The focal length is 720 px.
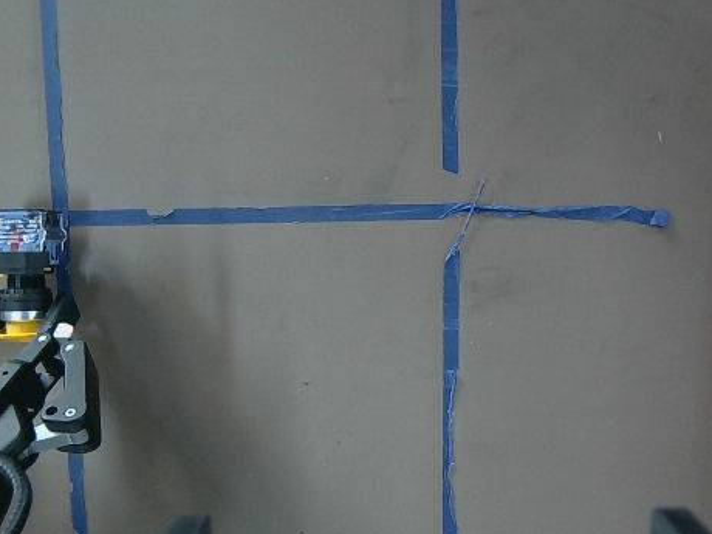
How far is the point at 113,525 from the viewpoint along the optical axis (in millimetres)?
474

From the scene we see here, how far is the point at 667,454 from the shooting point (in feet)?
1.500

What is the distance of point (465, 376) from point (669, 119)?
20.1 cm

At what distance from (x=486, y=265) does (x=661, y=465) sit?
6.83 inches

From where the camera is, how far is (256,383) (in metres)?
0.460

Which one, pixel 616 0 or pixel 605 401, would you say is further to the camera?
pixel 605 401

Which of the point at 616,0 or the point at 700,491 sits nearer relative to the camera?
the point at 616,0

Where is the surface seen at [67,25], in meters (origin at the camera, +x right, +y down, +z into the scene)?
(-0.173, -0.145, 0.436)

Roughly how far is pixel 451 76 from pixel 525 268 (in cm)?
12.6

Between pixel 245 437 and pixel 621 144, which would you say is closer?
pixel 621 144

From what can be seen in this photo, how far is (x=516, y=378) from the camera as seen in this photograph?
45.4 centimetres

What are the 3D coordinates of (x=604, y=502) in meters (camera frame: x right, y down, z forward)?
(0.161, 0.153, 0.462)

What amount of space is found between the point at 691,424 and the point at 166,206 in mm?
359

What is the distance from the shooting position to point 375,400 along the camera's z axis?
458 millimetres

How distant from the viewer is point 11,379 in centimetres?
36.2

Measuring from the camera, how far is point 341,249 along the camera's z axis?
44.7 cm

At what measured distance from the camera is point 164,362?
46.0cm

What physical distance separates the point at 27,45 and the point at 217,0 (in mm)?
119

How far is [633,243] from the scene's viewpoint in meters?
0.442

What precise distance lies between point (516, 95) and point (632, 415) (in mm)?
215

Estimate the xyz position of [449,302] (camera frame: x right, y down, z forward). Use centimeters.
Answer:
(5.9, 2.2, 45.0)
